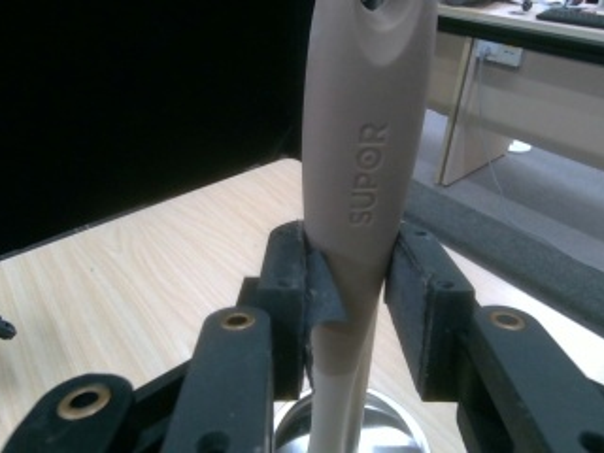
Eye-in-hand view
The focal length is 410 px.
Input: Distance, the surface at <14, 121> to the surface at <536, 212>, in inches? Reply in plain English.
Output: About 69.9 inches, straight-line.
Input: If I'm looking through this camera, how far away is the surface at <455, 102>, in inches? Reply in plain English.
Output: It's about 61.1 inches away.
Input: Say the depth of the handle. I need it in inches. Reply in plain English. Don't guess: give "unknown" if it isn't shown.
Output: Roughly 3.3 inches from the viewpoint.
